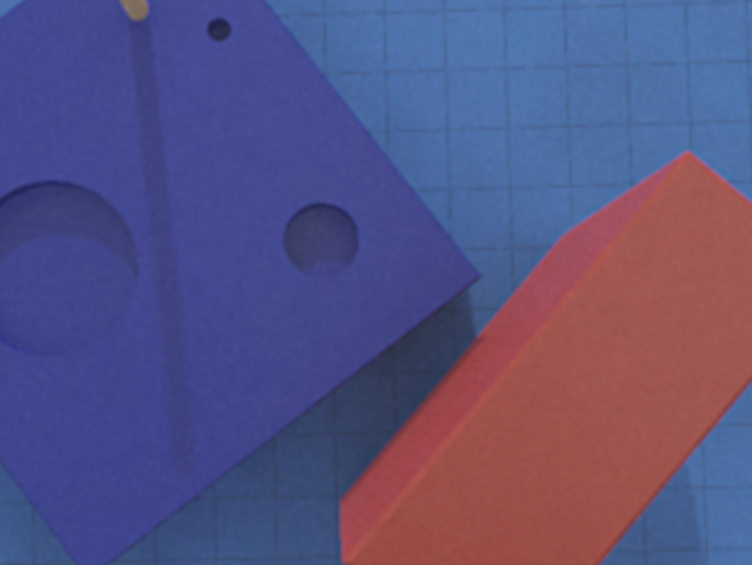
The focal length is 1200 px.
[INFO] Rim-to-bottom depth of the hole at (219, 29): 0.5cm
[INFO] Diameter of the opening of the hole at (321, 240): 1.4cm
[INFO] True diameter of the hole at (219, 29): 0.5cm
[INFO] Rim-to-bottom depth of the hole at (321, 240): 0.5cm
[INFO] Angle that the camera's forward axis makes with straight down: 5 deg
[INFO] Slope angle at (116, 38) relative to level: 0 deg
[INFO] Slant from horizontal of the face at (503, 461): 0 deg
